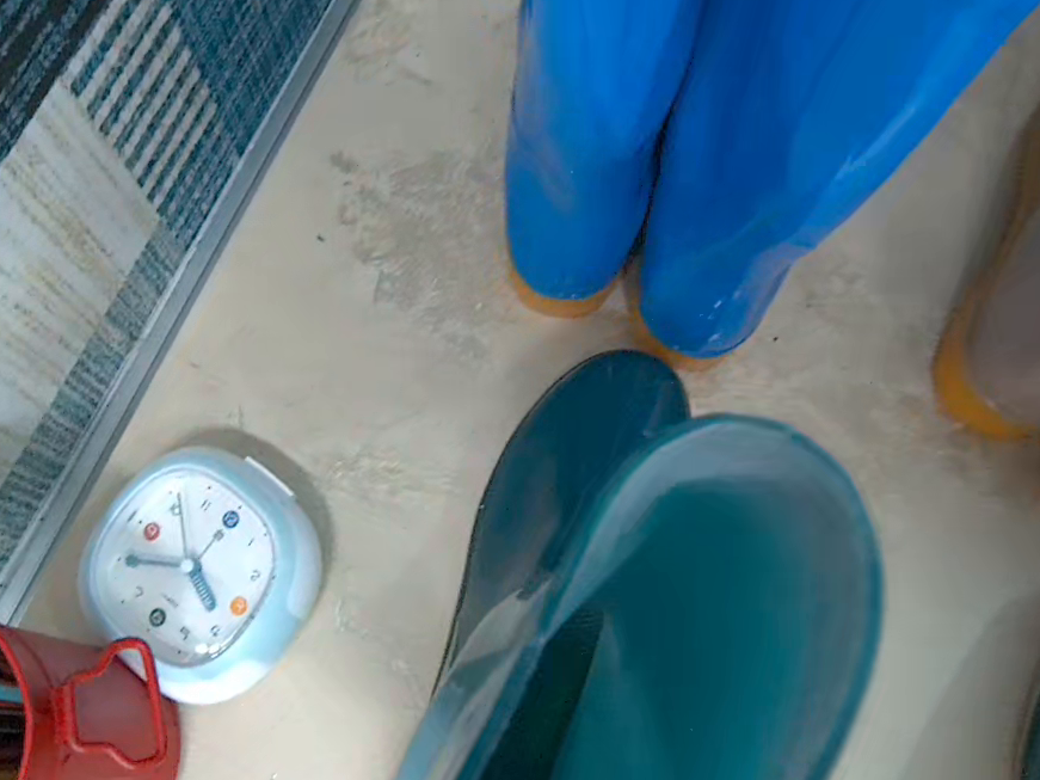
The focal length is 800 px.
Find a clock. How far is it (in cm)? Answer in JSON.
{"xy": [207, 553], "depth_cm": 36.2}
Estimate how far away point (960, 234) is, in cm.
41.3
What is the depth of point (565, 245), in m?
0.345
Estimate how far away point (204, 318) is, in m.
0.430
